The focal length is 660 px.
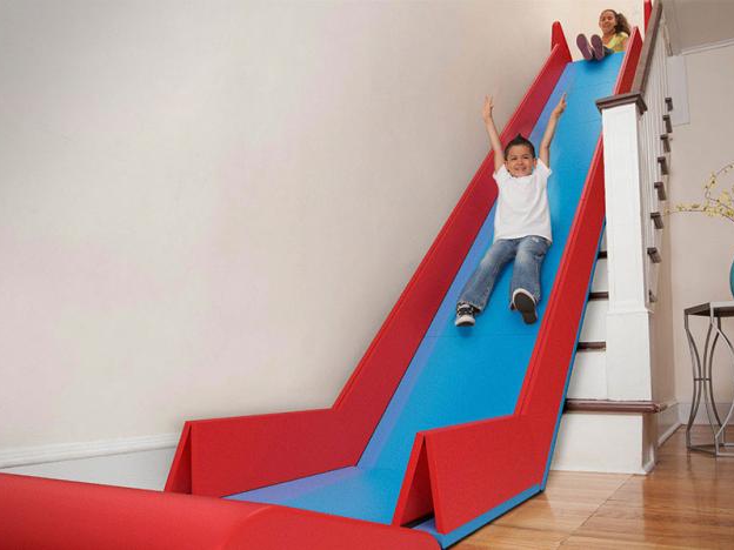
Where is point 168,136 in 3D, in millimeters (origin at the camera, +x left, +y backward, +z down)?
(557, -1859, -388)

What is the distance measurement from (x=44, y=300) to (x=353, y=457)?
112cm

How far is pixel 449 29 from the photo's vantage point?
3673 mm

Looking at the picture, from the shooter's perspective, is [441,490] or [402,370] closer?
[441,490]

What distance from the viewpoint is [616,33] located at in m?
4.93

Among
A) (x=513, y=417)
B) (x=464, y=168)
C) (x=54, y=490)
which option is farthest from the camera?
(x=464, y=168)

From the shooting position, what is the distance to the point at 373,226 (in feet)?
8.89

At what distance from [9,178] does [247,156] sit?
2.58 ft

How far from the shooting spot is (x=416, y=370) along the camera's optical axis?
8.29 ft

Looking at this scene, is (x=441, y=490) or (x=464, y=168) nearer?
(x=441, y=490)

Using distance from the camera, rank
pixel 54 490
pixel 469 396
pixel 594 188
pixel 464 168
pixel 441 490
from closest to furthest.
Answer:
pixel 54 490
pixel 441 490
pixel 469 396
pixel 594 188
pixel 464 168

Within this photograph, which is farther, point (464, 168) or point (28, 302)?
point (464, 168)

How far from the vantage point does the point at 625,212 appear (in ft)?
7.67

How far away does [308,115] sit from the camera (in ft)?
7.90

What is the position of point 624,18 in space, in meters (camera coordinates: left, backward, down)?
(-1.96, -5.02, -1.96)

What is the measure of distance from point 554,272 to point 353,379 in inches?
39.1

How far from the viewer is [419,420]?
89.2 inches

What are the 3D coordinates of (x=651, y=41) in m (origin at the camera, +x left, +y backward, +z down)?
(-1.36, -3.15, -1.12)

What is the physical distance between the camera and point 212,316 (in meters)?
1.94

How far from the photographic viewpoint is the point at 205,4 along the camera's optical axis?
6.60ft

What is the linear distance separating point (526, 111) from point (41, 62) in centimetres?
303

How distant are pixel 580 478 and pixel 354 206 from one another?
4.22 ft

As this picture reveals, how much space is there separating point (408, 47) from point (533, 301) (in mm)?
1496
